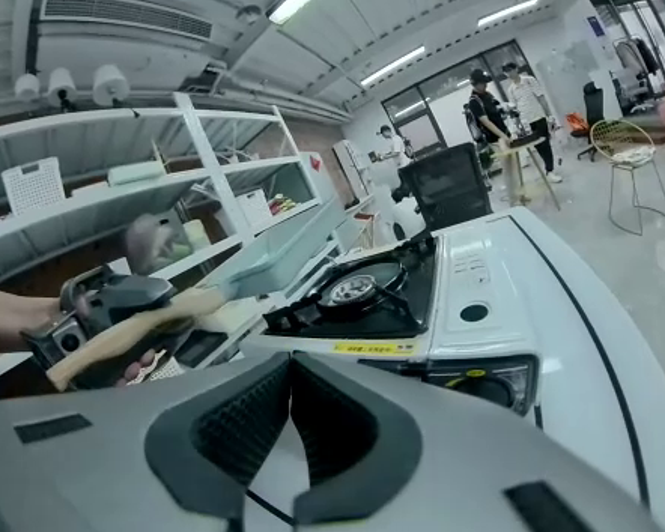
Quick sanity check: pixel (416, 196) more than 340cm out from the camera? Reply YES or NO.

NO

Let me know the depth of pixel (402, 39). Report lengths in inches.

93.5in

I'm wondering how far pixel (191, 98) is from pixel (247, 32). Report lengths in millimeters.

857mm

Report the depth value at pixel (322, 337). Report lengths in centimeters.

24.9cm

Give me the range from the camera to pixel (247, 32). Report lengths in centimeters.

139.1cm

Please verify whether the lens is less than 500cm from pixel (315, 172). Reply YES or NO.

YES

